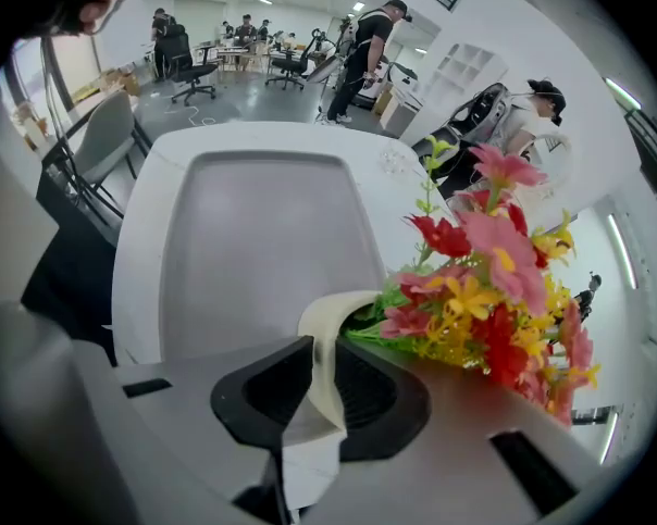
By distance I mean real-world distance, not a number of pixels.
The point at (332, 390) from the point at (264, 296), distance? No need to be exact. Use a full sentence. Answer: The real-world distance between the point at (332, 390) and the point at (264, 296) is approximately 12 centimetres.
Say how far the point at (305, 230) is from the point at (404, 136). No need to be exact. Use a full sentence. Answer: distance from the point at (305, 230) to the point at (404, 136) is roughly 245 centimetres
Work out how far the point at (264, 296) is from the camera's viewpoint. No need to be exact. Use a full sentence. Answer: The range from the camera to the point at (264, 296) is 17 centimetres.
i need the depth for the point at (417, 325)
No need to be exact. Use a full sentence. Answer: The estimated depth of the point at (417, 325) from the camera is 7 centimetres.
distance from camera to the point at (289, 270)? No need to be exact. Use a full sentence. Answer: The camera's distance to the point at (289, 270) comes out to 19 centimetres.
